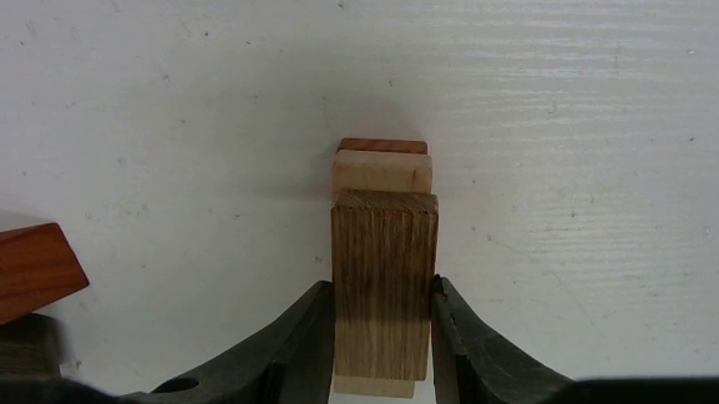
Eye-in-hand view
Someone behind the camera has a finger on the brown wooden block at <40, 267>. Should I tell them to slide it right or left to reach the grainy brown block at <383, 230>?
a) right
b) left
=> a)
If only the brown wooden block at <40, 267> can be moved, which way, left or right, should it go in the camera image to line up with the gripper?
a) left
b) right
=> b)
